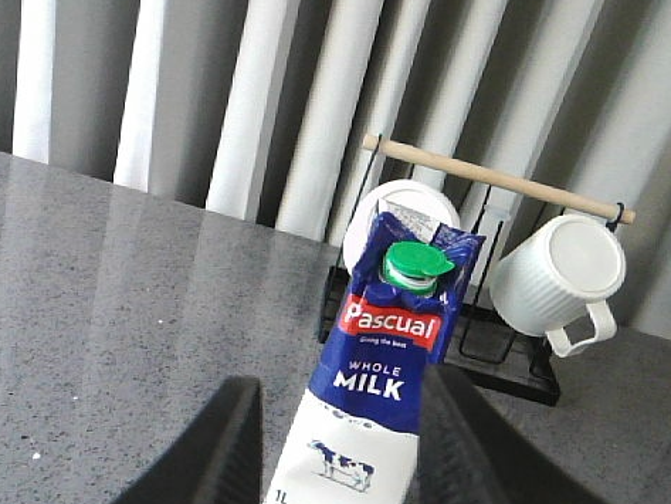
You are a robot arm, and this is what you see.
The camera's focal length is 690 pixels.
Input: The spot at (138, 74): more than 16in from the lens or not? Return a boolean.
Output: true
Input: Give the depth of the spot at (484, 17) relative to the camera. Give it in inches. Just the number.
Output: 26.8
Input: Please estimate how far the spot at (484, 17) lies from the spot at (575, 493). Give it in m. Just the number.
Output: 0.667
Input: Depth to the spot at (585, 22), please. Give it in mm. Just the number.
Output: 667
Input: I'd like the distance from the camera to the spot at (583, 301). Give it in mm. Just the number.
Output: 556
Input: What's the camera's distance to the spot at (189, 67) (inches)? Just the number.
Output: 29.4
